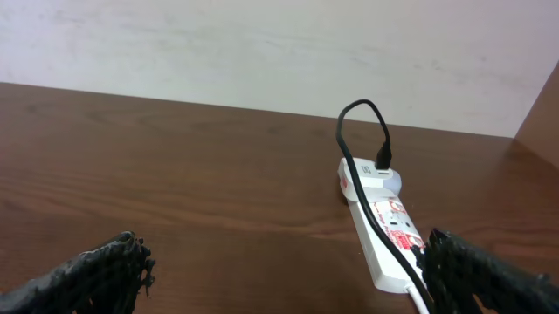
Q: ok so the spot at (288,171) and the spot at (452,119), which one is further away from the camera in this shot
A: The spot at (452,119).
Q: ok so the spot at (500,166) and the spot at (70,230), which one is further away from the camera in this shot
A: The spot at (500,166).
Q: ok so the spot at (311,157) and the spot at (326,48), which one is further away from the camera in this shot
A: The spot at (326,48).
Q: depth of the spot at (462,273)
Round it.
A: 3 inches.
